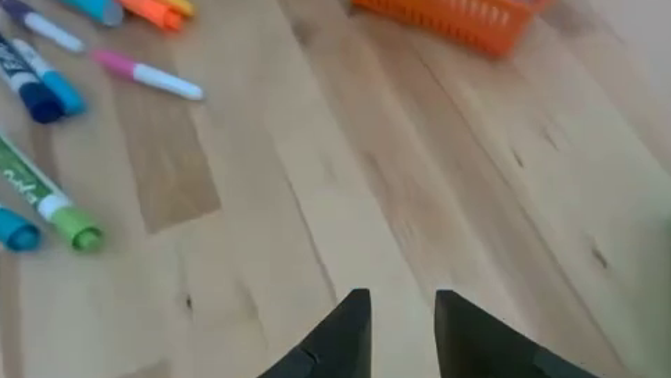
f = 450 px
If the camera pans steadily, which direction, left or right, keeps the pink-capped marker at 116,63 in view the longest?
Left
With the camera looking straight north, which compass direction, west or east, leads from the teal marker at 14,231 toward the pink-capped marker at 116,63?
East
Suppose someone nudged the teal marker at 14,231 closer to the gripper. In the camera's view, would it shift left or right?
Right
